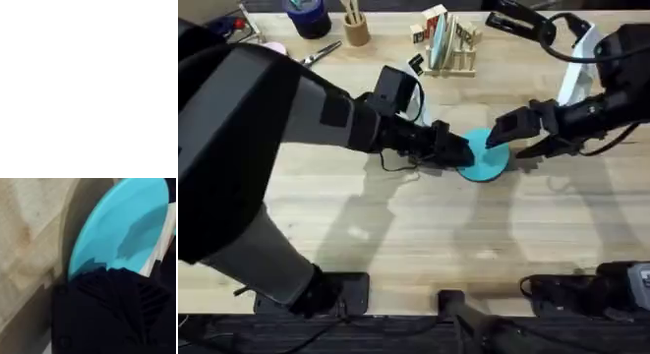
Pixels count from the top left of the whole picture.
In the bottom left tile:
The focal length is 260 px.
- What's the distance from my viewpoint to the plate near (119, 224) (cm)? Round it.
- ~19 cm
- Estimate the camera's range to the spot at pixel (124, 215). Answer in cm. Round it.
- ~19 cm
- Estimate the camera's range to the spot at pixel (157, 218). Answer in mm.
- ~213 mm
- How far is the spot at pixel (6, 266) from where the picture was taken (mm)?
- ~119 mm
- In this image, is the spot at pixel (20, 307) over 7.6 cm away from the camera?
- yes
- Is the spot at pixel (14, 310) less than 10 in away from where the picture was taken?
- yes
